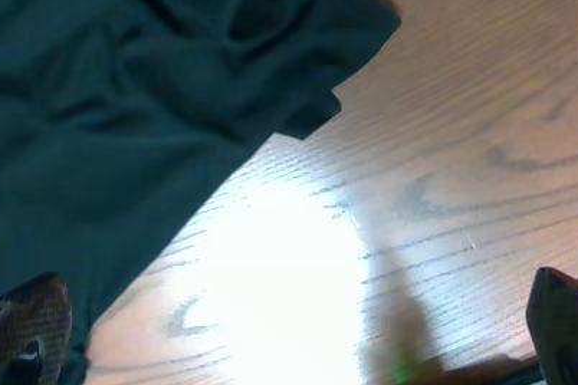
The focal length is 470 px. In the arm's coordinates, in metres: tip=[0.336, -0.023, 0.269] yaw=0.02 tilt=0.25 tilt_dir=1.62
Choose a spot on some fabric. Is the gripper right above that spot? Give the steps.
Fabric: pixel (95, 29)
Spot straight below the gripper: (298, 119)
Gap right in the image ≈ -0.154 m
Gap up in the image ≈ 0.067 m
Image right, in the arm's axes = (cos(yaw), sin(yaw)) = (cos(0.02), sin(0.02)) = (1.000, 0.020)
Image up, in the arm's axes = (-sin(yaw), cos(yaw)) = (-0.020, 1.000)
Move = gap right × image right + gap up × image up = -0.154 × (1.000, 0.020) + 0.067 × (-0.020, 1.000) = (-0.155, 0.064) m
New position = tip + move = (0.336, -0.023) + (-0.155, 0.064) = (0.181, 0.041) m
Length of the move = √((-0.155)² + 0.064²) = 0.168 m
Lined up (within 0.02 m)? 0.168 ≥ 0.02, so no
